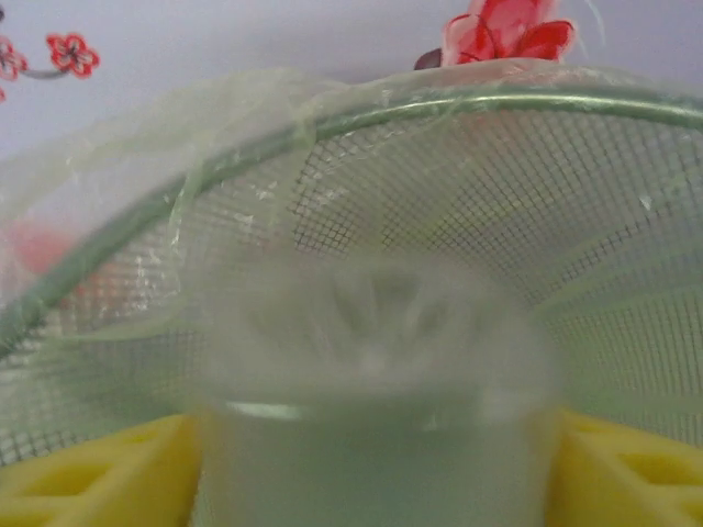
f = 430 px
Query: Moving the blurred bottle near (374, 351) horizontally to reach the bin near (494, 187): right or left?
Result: Right
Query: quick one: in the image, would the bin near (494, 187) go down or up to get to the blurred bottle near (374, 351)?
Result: Down
